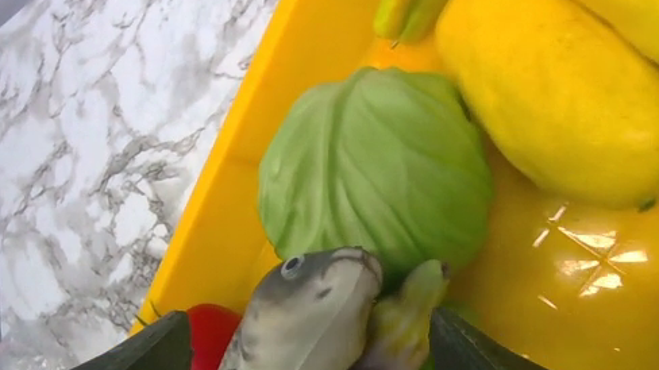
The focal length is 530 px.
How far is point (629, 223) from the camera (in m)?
0.21
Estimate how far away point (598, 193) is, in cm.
17.8
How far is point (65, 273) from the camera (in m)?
0.49
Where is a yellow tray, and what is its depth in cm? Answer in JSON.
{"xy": [319, 39], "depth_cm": 25.4}
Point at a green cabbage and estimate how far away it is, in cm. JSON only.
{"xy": [373, 162], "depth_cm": 20.0}
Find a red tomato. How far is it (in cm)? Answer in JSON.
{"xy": [214, 323], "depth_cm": 29.0}
